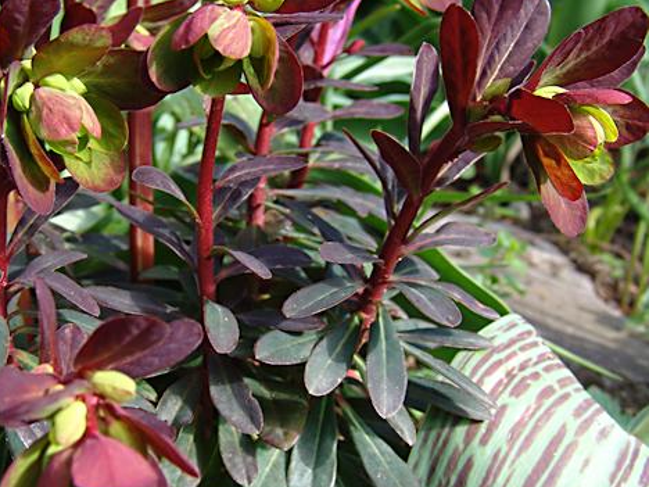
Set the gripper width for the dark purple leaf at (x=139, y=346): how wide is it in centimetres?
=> 1.5 cm
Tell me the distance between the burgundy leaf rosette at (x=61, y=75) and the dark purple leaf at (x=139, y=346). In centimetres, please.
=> 9.3 cm
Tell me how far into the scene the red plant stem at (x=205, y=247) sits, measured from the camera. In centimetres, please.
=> 44.7 cm
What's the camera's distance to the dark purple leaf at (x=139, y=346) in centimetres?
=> 34.3 cm
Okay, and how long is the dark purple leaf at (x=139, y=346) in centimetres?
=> 3.2 cm
